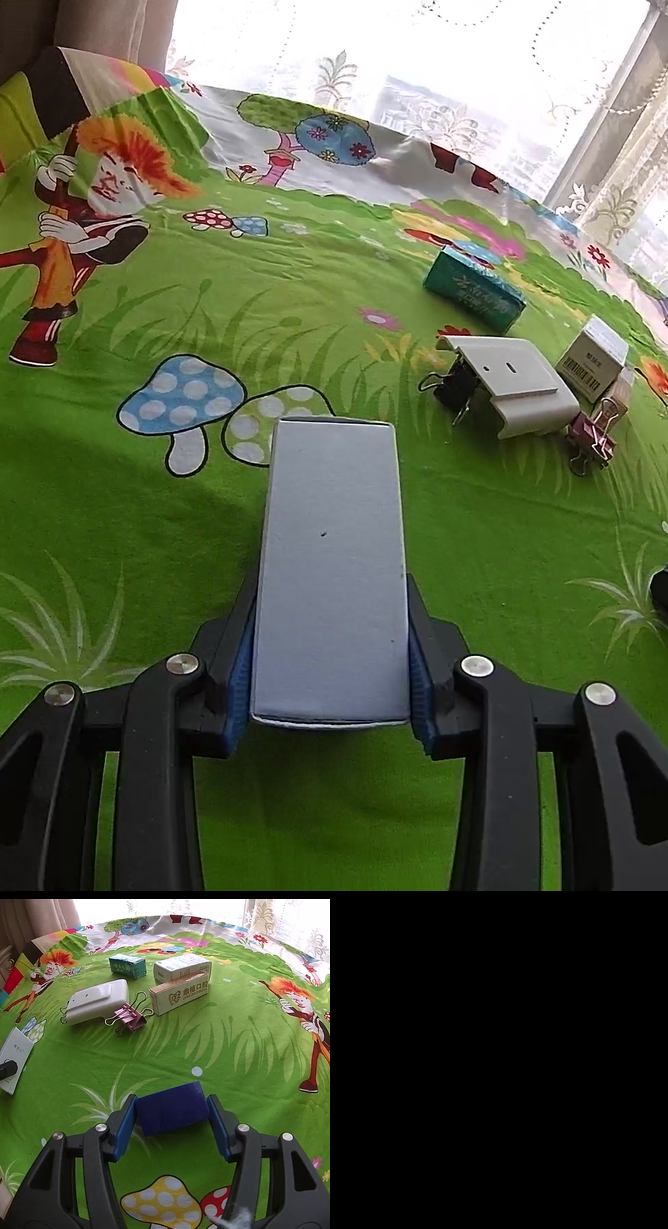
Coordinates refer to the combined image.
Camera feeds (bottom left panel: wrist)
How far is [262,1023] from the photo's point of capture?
0.536 feet

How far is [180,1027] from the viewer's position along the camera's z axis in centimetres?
16.6

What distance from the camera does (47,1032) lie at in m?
0.185

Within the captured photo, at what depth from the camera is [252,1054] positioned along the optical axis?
14.3cm

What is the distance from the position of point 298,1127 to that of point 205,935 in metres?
0.461

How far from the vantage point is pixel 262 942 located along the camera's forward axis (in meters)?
0.271

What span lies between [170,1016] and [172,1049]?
47 millimetres

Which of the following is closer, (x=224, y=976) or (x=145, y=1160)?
(x=145, y=1160)

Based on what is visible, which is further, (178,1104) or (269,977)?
(269,977)

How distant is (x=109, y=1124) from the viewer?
80 mm

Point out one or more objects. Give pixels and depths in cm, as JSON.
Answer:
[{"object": "blue box", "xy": [172, 1108], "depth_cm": 10.0}]

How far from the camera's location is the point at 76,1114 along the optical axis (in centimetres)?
12.8

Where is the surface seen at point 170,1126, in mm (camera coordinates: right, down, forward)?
(3, 41, 96)

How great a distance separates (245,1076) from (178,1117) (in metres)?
0.079

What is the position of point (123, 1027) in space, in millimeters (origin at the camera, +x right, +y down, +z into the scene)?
(-48, -41, 172)

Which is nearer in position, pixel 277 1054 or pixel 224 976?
pixel 277 1054

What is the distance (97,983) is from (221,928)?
379mm

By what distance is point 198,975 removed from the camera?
16.7 centimetres
